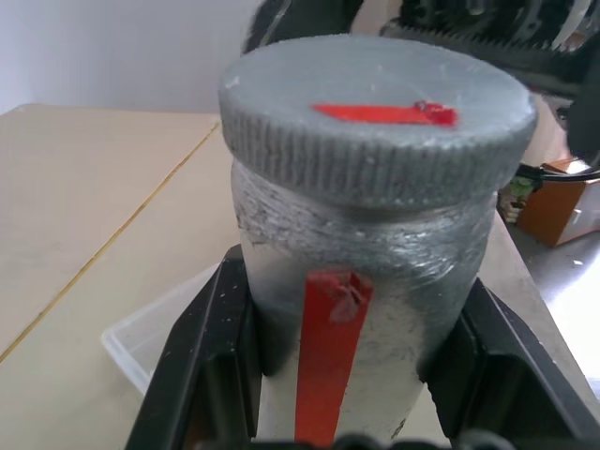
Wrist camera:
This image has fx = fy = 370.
Taking depth into account, the point at (363, 215) and the point at (345, 418) are 1.8 inches apart.
Between the point at (52, 273) and the point at (410, 321), the nearer to the camera turns out to be the point at (410, 321).
The depth of the point at (246, 232) is 2.4 inches.
The point at (363, 215) sits 2.0 inches from the camera.
Looking through the camera, the point at (176, 187) is about 17.5 inches away.
The point at (345, 418) lies at roughly 2.9 inches from the camera.
From the lens, the point at (436, 320) is about 2.4 inches away.
A string stretched from the point at (52, 273) to the point at (410, 321) would measure 13.7 inches.
